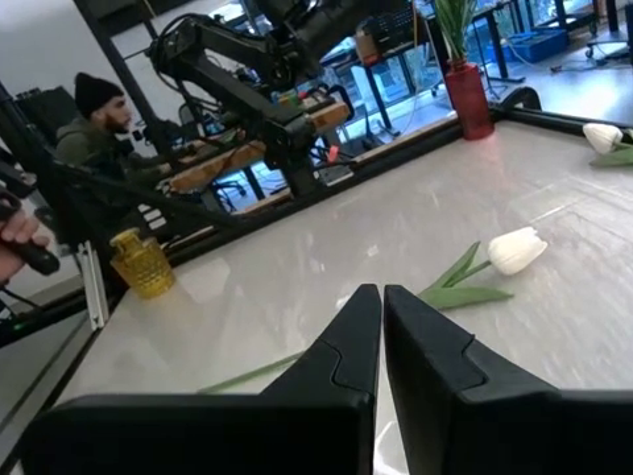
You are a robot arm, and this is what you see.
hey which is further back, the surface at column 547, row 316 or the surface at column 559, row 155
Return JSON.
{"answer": "surface at column 559, row 155"}
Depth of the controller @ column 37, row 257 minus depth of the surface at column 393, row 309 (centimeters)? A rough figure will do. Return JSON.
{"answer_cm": 41}
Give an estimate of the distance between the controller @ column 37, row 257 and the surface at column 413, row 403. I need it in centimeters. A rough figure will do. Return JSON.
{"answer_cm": 53}
